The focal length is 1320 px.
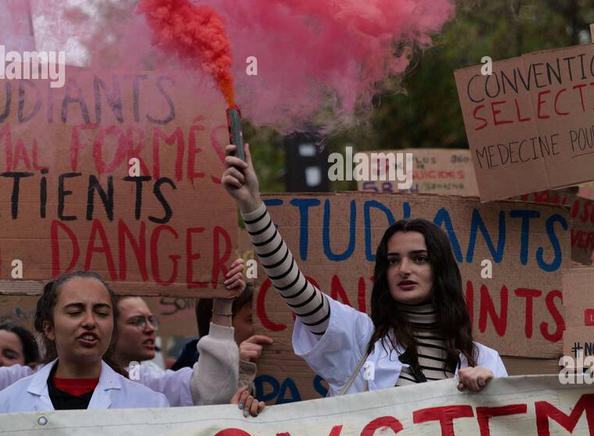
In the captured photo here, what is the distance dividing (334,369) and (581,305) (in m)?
1.47

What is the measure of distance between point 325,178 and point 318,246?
625 cm

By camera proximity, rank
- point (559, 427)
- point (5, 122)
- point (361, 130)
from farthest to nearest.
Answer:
point (361, 130), point (5, 122), point (559, 427)

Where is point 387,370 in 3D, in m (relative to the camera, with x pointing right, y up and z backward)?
(0.30, -0.51, -4.36)

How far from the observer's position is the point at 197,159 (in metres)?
5.26

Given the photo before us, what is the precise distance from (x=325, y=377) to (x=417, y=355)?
40cm

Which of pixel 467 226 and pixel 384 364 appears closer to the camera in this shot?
pixel 384 364

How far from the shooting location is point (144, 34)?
5178 millimetres

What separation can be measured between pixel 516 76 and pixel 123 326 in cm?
204

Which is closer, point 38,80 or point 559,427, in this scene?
point 559,427

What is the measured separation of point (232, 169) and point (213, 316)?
65cm

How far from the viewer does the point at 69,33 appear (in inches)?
212

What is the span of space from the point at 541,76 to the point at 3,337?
2.76 meters

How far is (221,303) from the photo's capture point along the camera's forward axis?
4929 mm

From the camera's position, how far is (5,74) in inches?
209

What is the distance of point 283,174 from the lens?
54.2 ft

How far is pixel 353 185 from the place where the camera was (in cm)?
1411

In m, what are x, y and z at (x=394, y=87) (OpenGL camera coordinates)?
(0.41, 0.55, -5.52)

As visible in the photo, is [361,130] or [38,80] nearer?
[38,80]

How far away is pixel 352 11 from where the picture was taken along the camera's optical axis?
16.5 feet

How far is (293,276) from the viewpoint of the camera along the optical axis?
14.8 ft

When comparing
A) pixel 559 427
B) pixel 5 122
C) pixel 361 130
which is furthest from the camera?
pixel 361 130

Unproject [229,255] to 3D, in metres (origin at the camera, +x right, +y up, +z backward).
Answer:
(-0.26, -0.14, -5.14)
